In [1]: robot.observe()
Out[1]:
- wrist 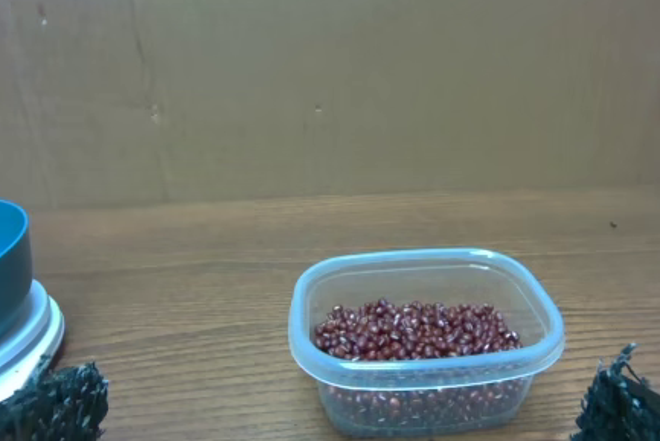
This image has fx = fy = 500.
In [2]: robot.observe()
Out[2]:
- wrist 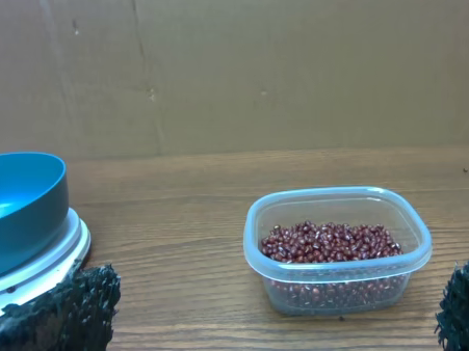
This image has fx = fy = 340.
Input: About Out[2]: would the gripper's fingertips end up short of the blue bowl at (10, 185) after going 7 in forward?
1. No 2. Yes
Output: 2.
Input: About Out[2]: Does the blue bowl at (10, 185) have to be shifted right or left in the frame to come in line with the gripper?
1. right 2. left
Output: 1.
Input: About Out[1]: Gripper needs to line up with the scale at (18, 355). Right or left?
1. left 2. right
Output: 1.
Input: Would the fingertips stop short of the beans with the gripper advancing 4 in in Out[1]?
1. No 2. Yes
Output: 2.
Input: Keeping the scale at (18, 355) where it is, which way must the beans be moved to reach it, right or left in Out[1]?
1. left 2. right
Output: 1.
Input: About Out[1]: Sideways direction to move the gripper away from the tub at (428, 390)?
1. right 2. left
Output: 2.
